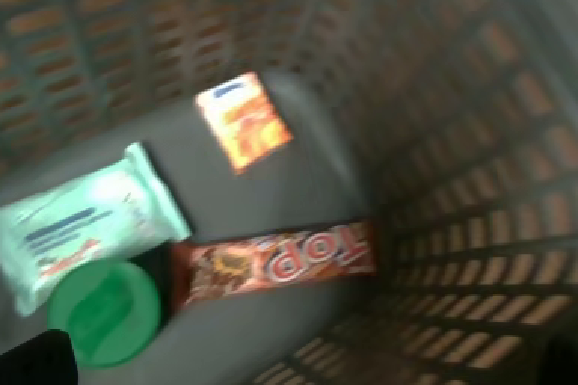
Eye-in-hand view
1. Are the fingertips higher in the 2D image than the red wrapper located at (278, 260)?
No
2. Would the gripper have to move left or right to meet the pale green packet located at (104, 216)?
Left
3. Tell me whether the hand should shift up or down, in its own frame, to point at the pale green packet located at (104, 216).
Down
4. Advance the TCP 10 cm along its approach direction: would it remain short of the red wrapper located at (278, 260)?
Yes
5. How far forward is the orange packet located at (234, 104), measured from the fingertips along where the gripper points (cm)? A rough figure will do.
35 cm
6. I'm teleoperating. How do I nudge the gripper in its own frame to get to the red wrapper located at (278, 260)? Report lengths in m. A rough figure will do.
Left 0.02 m; down 0.16 m; forward 0.26 m
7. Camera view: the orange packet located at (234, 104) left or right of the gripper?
Left
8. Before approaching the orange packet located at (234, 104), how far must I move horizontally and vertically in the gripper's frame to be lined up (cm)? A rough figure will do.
Left 6 cm; down 5 cm
